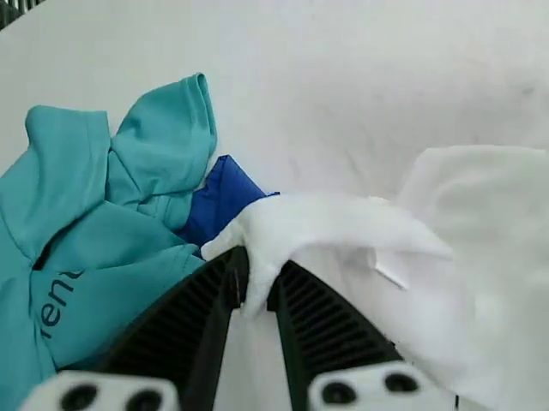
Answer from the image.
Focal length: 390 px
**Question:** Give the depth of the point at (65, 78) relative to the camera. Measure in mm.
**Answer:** It's about 379 mm away.

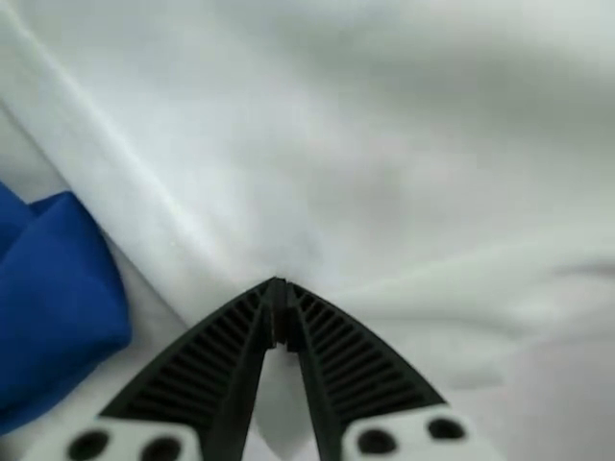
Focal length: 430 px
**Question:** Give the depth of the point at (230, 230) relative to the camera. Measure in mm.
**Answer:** It's about 123 mm away.

